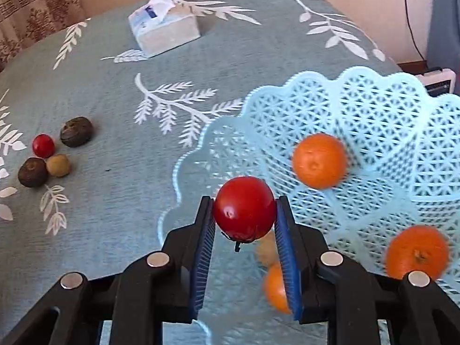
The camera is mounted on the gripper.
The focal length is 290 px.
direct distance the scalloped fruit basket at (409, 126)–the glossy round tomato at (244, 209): 0.15 m.
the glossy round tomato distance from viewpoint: 0.11 m.
